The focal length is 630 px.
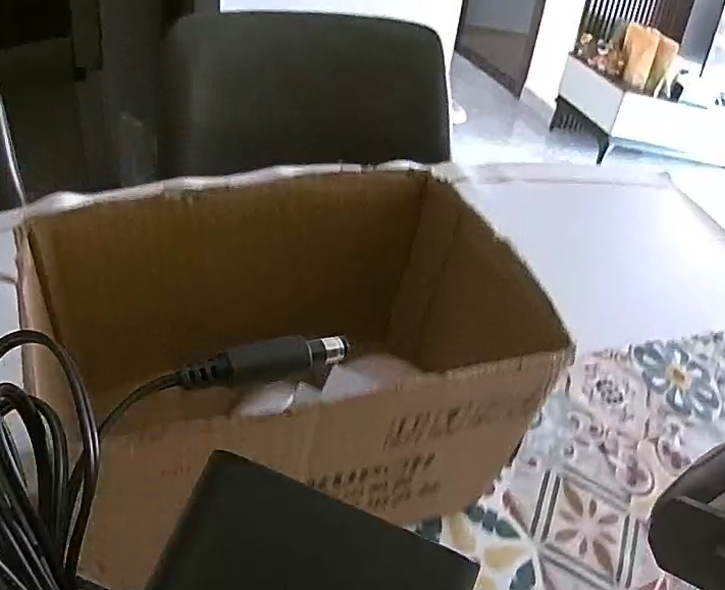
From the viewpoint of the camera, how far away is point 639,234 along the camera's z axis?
2.290 feet

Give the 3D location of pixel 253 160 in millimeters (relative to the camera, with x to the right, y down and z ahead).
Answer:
(-133, -175, 789)

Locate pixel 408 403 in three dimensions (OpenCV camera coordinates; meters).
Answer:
(0.019, 0.043, 0.250)

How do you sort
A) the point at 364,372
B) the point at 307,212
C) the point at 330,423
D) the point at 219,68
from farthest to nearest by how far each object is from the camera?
1. the point at 219,68
2. the point at 364,372
3. the point at 307,212
4. the point at 330,423

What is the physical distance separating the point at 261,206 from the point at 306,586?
10.56 inches

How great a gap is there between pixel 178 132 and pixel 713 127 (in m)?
2.776

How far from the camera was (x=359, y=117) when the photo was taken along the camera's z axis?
81.6cm

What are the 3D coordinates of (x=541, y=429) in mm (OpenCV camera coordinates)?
(134, 92, 442)

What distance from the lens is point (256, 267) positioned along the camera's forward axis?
14.38 inches

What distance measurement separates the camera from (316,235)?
36.8 cm

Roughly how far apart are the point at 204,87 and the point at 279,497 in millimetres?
727

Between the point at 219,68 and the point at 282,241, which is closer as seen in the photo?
the point at 282,241

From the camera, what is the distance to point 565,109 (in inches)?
108.82

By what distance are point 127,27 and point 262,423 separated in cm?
150.7

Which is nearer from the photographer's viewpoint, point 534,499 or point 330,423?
point 330,423

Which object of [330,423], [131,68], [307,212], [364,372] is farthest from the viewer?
[131,68]

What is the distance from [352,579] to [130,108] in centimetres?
168.6

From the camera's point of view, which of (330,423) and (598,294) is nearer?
(330,423)

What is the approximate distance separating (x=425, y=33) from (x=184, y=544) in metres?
0.836

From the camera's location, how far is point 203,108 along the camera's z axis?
747mm

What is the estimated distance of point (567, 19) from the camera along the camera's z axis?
2.622 meters

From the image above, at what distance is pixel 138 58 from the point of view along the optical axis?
4.872ft

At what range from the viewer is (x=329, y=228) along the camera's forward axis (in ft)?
1.210
